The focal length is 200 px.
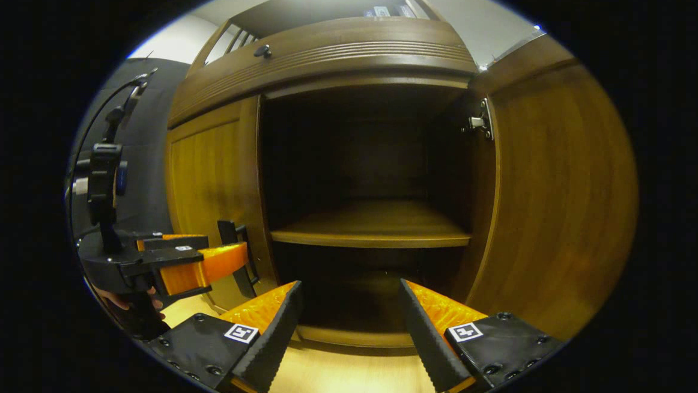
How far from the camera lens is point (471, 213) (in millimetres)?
210

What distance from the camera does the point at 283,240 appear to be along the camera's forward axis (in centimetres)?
23.7

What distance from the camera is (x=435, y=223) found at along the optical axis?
264 millimetres

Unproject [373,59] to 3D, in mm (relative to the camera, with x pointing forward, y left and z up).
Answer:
(168, -27, 180)

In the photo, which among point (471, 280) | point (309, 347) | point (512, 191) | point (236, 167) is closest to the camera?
point (512, 191)

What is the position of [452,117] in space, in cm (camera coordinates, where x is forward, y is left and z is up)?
(25.5, -16.6, 14.7)

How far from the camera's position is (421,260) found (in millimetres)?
523

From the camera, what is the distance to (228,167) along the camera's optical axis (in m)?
0.22

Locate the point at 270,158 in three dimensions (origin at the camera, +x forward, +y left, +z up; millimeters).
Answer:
(244, 107, 60)

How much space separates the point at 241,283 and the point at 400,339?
33.0cm

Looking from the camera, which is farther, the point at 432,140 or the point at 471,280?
the point at 432,140

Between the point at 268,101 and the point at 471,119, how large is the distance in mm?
251

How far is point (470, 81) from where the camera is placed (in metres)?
0.15

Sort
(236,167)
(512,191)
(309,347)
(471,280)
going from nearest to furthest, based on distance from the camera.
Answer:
1. (512,191)
2. (471,280)
3. (236,167)
4. (309,347)

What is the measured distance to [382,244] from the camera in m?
0.22

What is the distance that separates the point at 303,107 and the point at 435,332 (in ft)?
1.16

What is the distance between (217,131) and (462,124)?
1.123 feet

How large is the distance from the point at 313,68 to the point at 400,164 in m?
0.38

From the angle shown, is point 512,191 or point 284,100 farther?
point 284,100

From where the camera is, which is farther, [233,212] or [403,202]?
[403,202]

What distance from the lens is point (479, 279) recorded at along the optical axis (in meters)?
0.16

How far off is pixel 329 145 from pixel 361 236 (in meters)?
0.37

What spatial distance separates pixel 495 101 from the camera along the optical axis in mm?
124
